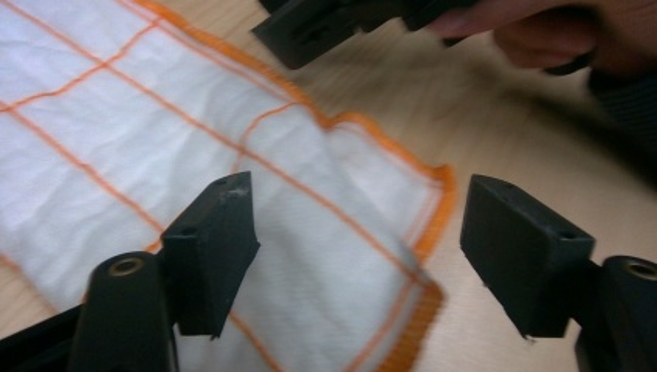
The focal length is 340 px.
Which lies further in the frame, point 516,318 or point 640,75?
point 640,75

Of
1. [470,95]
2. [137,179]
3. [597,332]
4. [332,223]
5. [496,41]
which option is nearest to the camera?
[597,332]

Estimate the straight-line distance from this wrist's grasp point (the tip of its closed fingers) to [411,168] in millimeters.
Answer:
57

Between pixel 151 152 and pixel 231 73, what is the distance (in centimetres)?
5.7

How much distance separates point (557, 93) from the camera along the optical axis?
0.655 ft

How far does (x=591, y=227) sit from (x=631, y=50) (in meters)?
0.078

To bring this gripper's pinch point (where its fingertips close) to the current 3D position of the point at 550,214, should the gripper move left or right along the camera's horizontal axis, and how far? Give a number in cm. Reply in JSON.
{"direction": "right", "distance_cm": 4.0}

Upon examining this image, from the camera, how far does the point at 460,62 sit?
0.204 m

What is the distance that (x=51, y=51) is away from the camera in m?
0.160

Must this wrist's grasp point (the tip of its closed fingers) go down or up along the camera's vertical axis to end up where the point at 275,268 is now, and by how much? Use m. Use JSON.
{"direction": "down", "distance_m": 0.019}

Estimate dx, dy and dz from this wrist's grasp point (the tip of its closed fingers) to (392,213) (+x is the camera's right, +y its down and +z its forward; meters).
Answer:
(0.018, 0.004, 0.034)

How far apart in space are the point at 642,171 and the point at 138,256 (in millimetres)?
234

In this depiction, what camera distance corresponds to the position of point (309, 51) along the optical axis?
0.461 ft

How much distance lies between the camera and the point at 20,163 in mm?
128

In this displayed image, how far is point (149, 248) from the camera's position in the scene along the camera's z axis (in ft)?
0.382

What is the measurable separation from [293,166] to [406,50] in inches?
5.06

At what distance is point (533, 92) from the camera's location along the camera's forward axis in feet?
0.650

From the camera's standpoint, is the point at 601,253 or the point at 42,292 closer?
the point at 42,292

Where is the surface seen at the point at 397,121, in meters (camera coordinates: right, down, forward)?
(0.036, -0.034, 0.176)

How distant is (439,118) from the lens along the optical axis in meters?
0.181

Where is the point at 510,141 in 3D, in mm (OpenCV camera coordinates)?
(97, -24, 178)

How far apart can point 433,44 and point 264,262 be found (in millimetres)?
175

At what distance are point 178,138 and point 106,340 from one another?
4.44 inches

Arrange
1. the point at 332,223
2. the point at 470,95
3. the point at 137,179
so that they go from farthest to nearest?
the point at 470,95 → the point at 137,179 → the point at 332,223

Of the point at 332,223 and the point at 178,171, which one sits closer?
the point at 332,223

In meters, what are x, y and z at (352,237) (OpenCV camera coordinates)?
(0.008, 0.017, 0.109)

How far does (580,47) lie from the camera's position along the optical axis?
0.140 m
